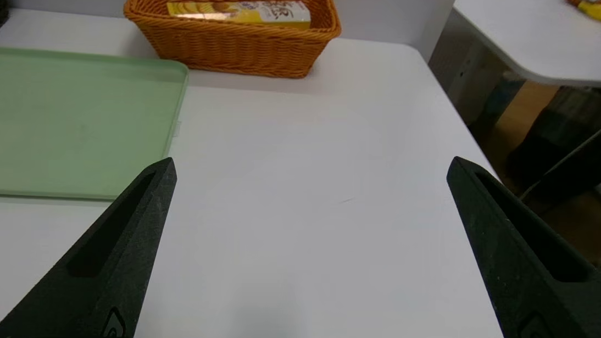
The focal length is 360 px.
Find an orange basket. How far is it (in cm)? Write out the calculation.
Location: (224, 46)
Opposite edges: (141, 31), (340, 31)
Size in the image = 340 - 141 = 199 px
Real size ≈ 26.3 cm
Distance from the camera = focal length × real size / size in the image = 360 × 26.3 / 199 = 47.6 cm
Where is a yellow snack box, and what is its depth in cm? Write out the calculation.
Location: (283, 13)
Opposite edges: (170, 15), (309, 15)
Size in the image = 309 - 170 = 139 px
Real size ≈ 20.4 cm
Distance from the camera = focal length × real size / size in the image = 360 × 20.4 / 139 = 52.8 cm
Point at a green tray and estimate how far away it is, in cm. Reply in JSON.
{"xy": [50, 122], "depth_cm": 40.6}
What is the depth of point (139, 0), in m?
0.48
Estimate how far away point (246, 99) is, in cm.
48.5
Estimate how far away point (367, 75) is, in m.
0.57
